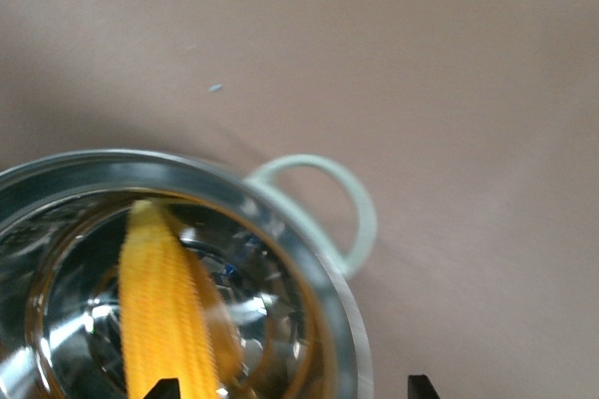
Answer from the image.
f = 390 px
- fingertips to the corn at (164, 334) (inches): 3.9
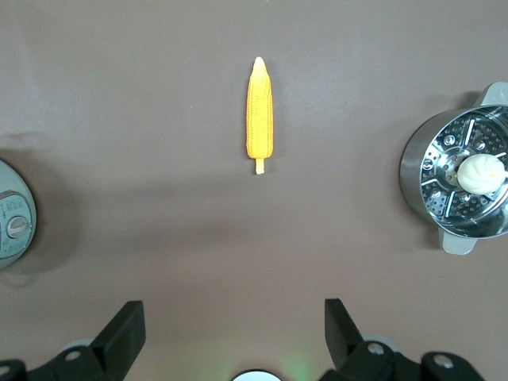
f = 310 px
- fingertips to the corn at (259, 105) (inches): 17.2
